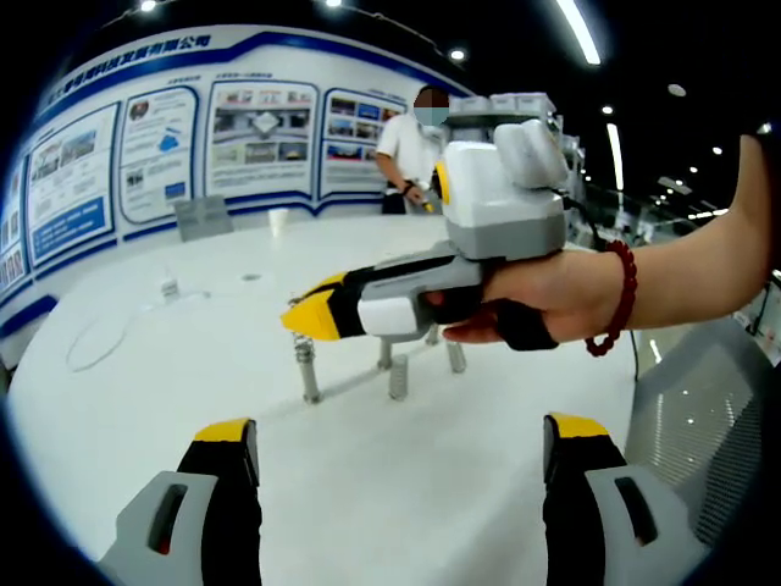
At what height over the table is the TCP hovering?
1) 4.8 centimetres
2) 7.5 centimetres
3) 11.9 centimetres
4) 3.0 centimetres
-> 2)
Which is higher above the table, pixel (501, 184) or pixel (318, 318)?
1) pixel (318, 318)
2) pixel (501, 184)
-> 2)
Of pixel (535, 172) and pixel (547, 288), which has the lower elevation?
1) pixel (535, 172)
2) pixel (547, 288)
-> 2)
